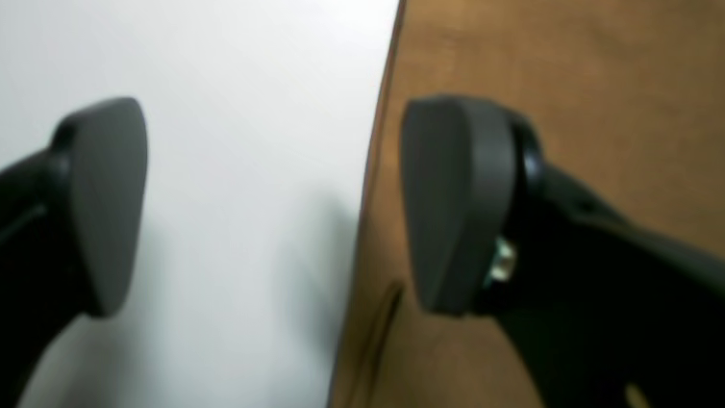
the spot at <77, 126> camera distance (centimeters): 7.7
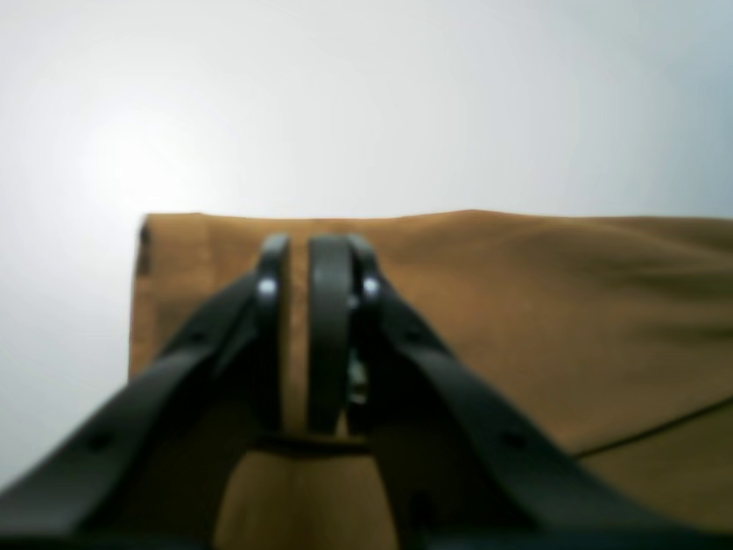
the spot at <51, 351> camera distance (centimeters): 15.4
